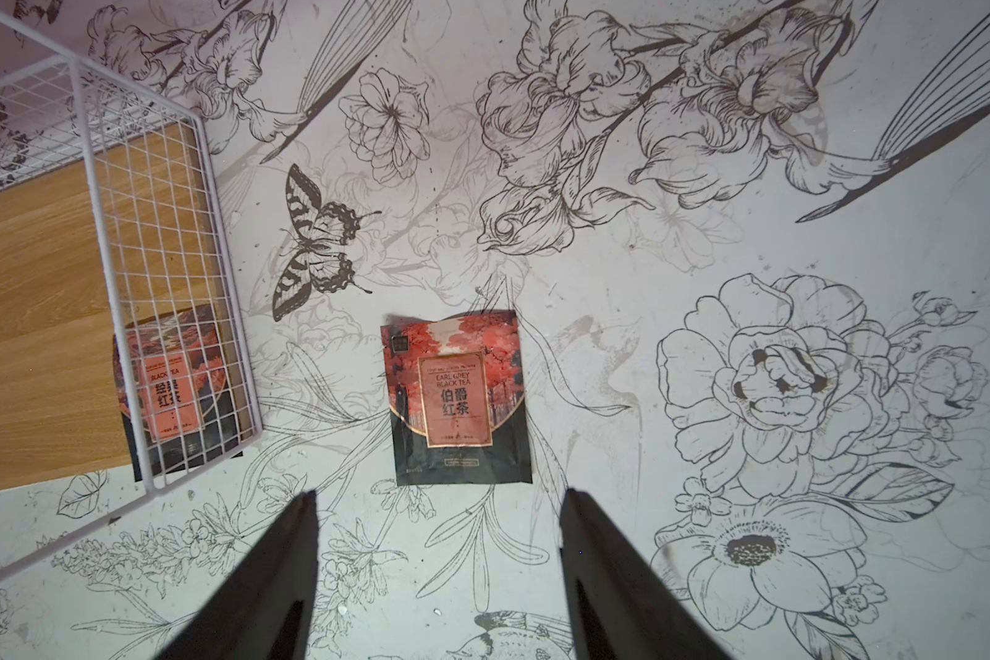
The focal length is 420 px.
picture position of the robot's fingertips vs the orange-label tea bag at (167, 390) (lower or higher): lower
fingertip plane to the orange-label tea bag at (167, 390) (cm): 13.9
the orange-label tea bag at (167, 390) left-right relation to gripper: left
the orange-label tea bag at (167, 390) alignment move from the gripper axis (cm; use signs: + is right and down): (-17.0, 8.3)
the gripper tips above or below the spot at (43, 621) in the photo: above
